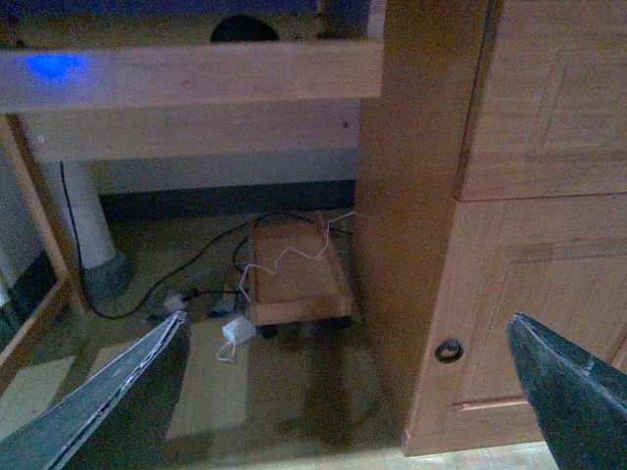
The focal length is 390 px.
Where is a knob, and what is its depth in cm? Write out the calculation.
Location: (450, 352)
Endpoints: (439, 362), (459, 342)
Apparent size = sqrt((459 - 439)**2 + (362 - 342)**2) = 28 px
Actual size ~ 4.2 cm
Depth = focal length * actual size / apparent size = 390 * 4.2 / 28 = 58.5 cm
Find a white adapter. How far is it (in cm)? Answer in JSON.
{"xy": [236, 331], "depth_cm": 97.8}
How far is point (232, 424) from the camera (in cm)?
76.7
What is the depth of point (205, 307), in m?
1.080
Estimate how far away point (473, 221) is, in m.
0.445
